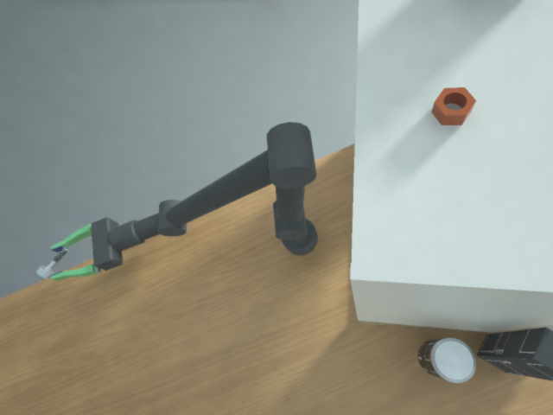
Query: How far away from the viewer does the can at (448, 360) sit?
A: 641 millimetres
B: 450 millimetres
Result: B
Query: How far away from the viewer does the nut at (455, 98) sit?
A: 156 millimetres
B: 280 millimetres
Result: B
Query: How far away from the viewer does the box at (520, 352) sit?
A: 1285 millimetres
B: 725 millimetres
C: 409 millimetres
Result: C
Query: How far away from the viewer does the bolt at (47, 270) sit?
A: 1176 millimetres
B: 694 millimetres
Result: B
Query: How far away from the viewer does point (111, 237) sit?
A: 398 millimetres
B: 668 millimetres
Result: B
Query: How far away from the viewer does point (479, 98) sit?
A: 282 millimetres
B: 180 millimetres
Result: A
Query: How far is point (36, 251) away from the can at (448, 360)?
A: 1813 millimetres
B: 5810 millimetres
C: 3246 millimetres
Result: A
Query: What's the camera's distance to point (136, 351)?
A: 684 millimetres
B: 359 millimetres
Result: A
